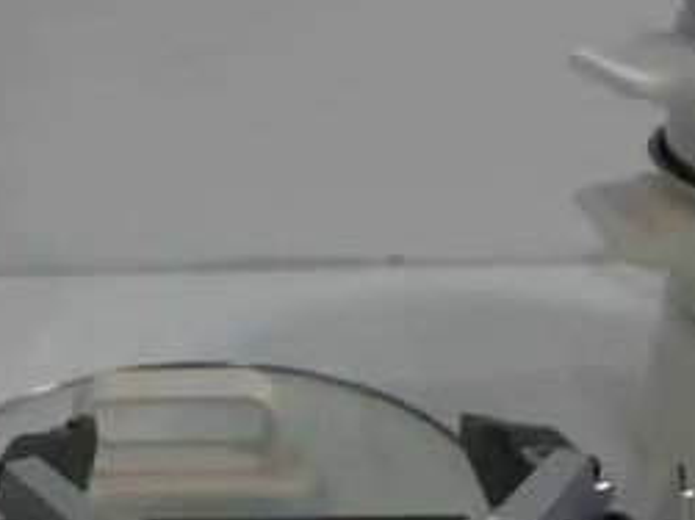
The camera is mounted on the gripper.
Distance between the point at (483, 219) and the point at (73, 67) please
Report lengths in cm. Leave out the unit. 31.7
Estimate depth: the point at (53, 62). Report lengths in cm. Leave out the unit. 61.7
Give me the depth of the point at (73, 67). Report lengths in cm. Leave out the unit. 62.0
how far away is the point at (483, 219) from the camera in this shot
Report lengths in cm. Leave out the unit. 68.8
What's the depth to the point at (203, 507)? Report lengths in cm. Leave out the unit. 36.4
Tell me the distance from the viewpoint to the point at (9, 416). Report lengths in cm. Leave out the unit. 46.6
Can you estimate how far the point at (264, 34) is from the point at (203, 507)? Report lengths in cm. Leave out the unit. 36.5
